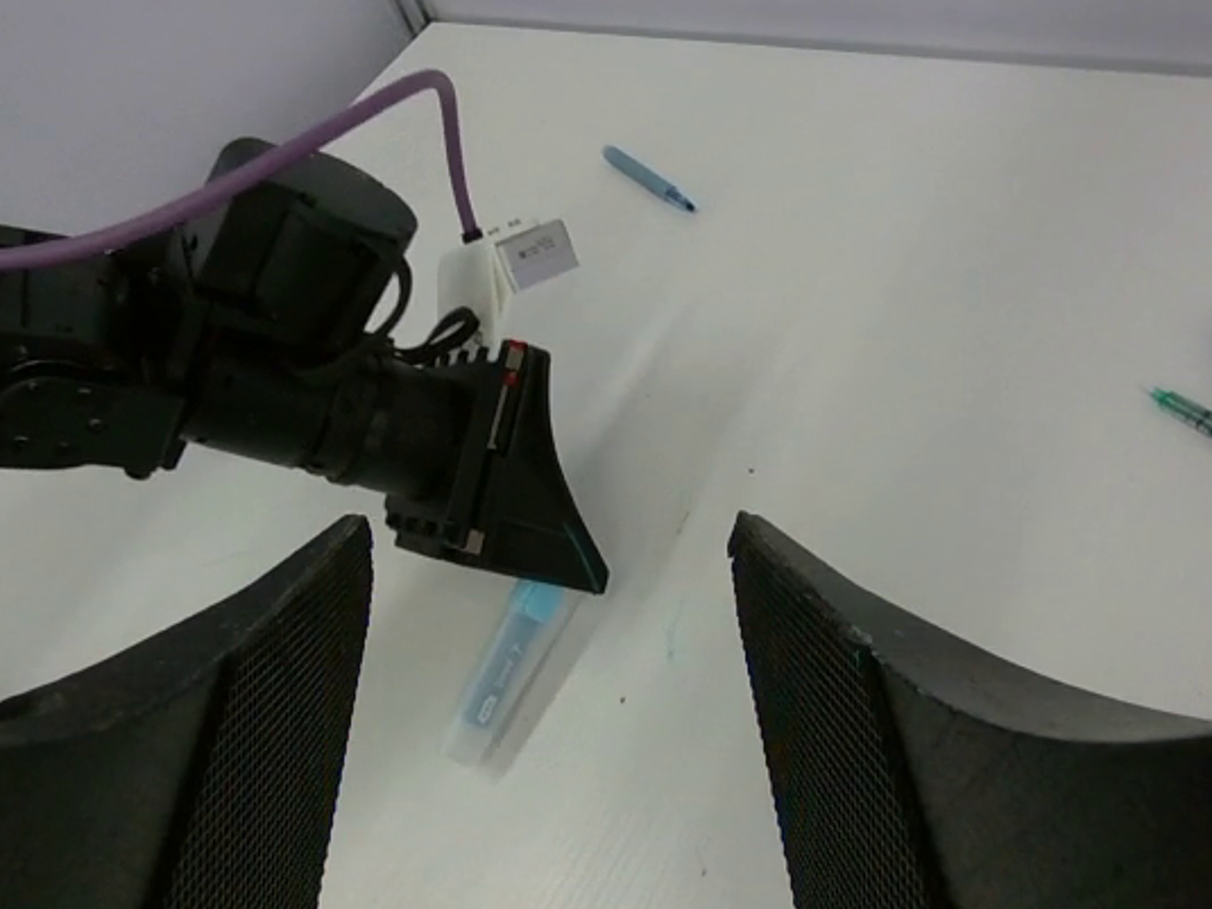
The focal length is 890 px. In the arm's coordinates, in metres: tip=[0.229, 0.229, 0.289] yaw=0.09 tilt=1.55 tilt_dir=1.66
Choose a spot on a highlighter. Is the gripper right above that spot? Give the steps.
Highlighter: at (513, 667)
Going straight down, the gripper lands at: (771, 879)
Offset right in the image ≈ -0.112 m
Offset up in the image ≈ 0.105 m
Image right, in the arm's axes = (cos(yaw), sin(yaw)) = (cos(0.09), sin(0.09)) = (0.996, 0.090)
Image up, in the arm's axes = (-sin(yaw), cos(yaw)) = (-0.090, 0.996)
Move = offset right × image right + offset up × image up = -0.112 × (0.996, 0.090) + 0.105 × (-0.090, 0.996) = (-0.121, 0.094) m
Target = tip + move = (0.229, 0.229) + (-0.121, 0.094) = (0.108, 0.323) m
Length of the move = √((-0.121)² + 0.094²) = 0.153 m
Lined up (within 0.02 m)? 0.153 ≥ 0.02, so no
